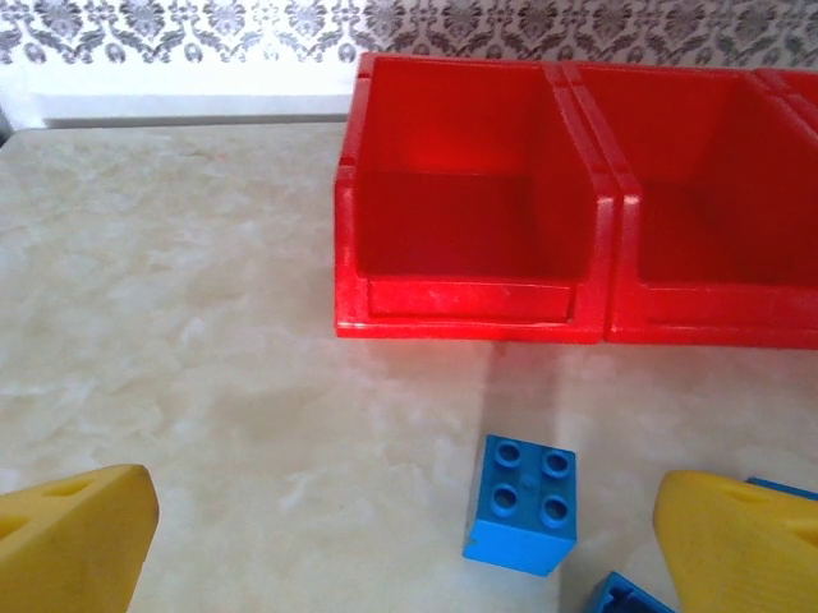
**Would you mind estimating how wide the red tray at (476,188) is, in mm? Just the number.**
117

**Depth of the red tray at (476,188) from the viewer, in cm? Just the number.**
34.7

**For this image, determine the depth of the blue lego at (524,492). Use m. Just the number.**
0.163

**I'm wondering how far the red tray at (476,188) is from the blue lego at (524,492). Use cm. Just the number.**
23.3

